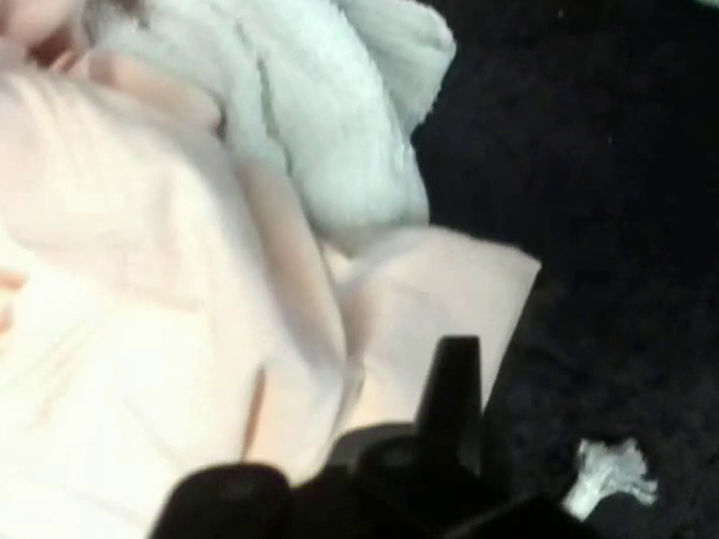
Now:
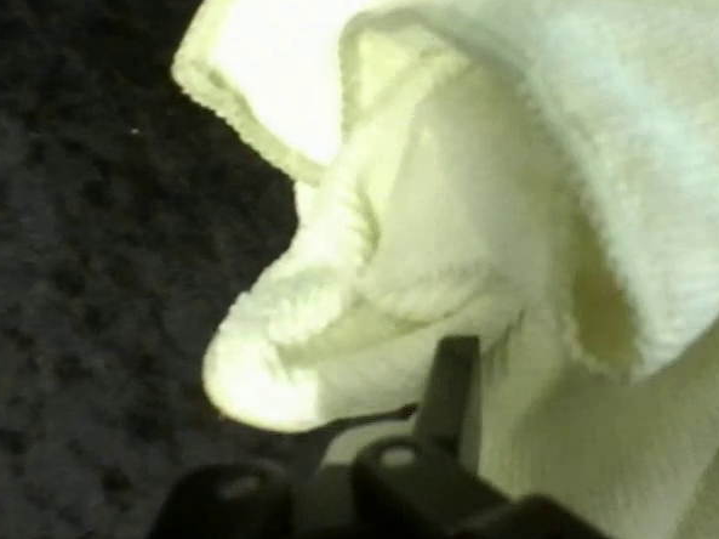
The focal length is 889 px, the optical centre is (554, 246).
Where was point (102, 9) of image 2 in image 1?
out of view
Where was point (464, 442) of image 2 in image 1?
on the gripper
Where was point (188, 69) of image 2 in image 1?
out of view
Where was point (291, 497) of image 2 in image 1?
on the gripper
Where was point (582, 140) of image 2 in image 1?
out of view
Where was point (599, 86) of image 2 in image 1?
out of view
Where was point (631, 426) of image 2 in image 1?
out of view
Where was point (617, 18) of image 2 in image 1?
out of view
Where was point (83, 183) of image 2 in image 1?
out of view
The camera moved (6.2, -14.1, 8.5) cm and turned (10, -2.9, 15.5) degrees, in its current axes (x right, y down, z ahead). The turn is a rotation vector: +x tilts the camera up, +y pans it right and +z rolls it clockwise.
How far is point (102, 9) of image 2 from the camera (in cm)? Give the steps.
Same point in image 1: out of view, so can't triangulate
Estimated depth ≈ 20.6 cm
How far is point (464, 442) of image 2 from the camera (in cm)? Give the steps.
Same point in image 1: it moves with the camera, so can't triangulate
Estimated depth ≈ 12.9 cm
